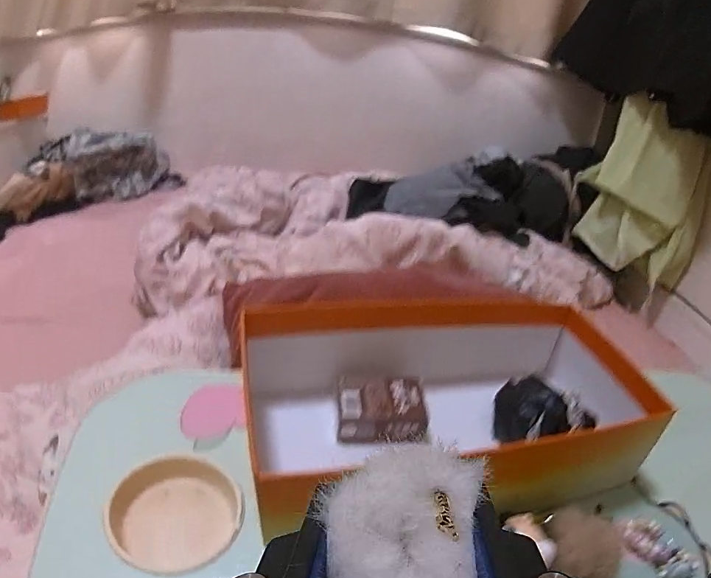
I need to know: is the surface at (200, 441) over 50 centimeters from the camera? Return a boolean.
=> false
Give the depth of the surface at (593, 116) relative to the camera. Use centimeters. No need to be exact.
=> 136 centimeters
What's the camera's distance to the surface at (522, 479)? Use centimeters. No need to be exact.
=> 19 centimeters
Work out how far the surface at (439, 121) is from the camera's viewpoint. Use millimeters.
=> 1355 millimeters
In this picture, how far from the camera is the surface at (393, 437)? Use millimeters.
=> 265 millimeters
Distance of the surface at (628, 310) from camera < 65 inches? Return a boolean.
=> true
